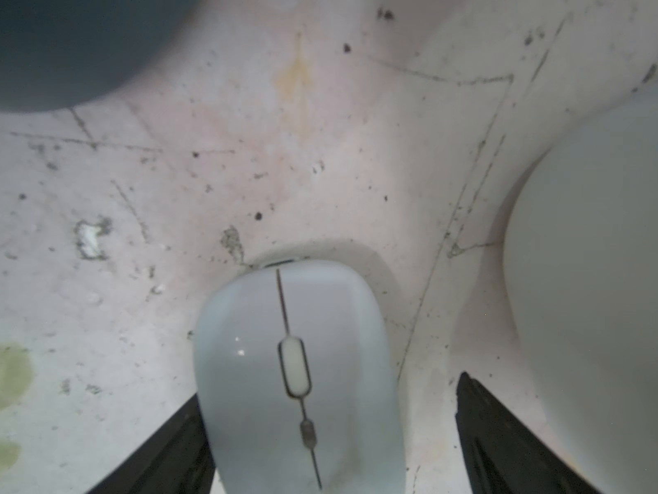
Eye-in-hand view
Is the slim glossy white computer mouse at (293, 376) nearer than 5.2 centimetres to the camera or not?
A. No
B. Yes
A
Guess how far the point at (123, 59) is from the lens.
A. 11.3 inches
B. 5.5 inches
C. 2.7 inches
C
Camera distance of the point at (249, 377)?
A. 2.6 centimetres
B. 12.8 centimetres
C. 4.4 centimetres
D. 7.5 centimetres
D
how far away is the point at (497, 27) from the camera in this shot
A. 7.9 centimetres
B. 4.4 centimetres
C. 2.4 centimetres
A
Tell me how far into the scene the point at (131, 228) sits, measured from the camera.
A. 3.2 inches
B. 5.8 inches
A
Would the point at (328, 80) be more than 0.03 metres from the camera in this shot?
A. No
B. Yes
B
